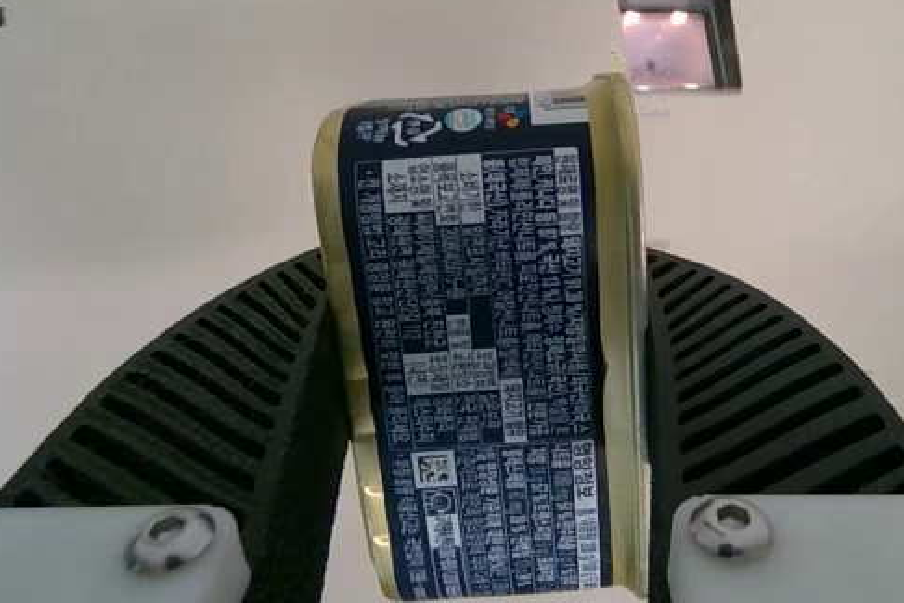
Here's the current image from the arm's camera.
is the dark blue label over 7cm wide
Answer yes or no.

No

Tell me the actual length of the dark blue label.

Best guess, 8.3cm.

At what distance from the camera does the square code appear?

The square code sits about 11.8cm away.

